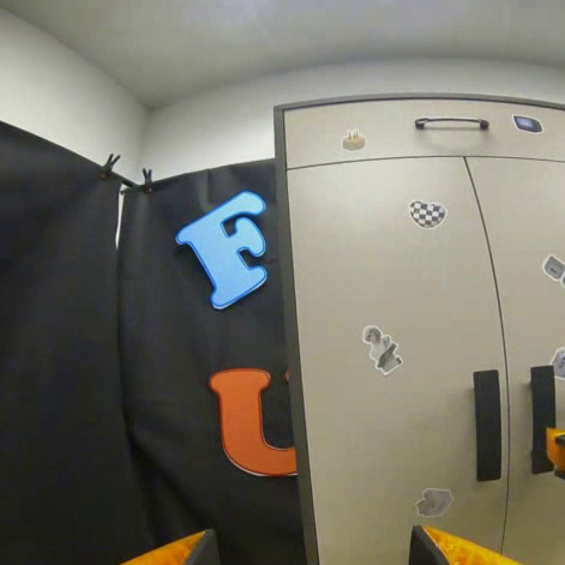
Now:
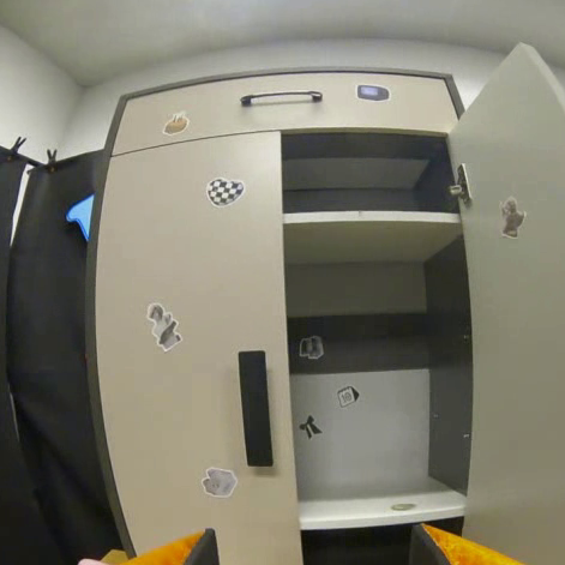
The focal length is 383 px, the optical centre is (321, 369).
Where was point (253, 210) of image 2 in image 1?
[459, 234]
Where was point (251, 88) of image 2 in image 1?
[417, 111]
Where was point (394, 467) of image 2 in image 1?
hidden
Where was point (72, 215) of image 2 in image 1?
[182, 237]
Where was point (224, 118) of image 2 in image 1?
[403, 139]
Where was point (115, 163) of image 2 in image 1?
[295, 177]
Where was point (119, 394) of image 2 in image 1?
[330, 419]
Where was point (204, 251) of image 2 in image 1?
[418, 272]
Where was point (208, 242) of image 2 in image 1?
[420, 264]
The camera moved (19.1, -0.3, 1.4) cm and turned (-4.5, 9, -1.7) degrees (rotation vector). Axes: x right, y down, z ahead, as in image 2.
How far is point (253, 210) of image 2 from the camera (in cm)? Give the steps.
Same point in image 1: (459, 234)
Lens distortion: too large to triangulate
Depth by eye: about 42.2 cm
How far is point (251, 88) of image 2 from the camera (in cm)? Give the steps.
Same point in image 1: (417, 111)
Lens distortion: too large to triangulate
Depth by eye: about 40.9 cm
